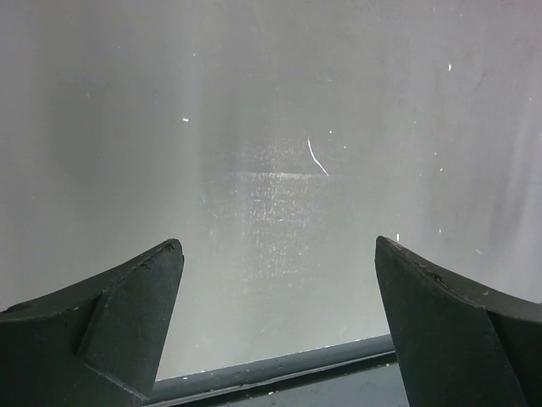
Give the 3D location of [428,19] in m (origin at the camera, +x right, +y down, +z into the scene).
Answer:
(0.151, -0.181, 0.321)

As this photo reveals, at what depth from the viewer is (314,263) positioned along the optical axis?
327 mm

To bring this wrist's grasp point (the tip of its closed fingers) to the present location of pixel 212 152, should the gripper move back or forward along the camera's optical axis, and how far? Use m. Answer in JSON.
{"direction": "forward", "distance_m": 0.120}

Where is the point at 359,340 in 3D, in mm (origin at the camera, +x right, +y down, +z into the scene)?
(94, 153, 369)

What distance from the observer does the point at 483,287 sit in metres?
0.088

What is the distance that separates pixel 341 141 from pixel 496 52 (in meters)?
0.218

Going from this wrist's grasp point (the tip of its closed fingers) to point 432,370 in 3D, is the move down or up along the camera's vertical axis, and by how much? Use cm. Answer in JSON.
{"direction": "down", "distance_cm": 2.8}

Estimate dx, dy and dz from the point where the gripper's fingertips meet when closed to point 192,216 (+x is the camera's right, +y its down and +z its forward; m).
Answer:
(-0.069, -0.009, 0.124)

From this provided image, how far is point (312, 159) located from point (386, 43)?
131mm

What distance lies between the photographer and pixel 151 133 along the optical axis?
24.9 cm

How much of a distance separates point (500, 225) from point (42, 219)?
494 mm

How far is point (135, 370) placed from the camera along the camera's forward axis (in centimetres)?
10.1

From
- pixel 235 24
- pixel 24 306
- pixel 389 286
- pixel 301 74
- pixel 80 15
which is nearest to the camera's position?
pixel 24 306

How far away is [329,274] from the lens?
1.102 feet

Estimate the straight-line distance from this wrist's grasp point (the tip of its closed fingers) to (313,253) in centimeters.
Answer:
18.1

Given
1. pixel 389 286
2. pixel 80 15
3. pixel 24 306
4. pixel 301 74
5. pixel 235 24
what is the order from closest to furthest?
pixel 24 306 < pixel 389 286 < pixel 80 15 < pixel 235 24 < pixel 301 74

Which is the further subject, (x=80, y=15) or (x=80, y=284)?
(x=80, y=15)

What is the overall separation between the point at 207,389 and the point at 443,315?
0.301m

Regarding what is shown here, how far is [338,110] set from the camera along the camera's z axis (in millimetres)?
304

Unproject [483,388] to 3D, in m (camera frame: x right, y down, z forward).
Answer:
(0.046, 0.040, 0.072)

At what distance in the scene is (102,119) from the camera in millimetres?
236

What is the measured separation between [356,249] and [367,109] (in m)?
0.140

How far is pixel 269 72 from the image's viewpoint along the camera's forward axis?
274 millimetres

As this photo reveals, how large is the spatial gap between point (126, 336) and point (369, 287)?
12.05 inches

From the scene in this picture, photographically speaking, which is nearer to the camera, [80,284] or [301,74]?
[80,284]

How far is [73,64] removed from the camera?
0.223 metres

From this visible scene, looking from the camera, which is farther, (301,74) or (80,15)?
(301,74)
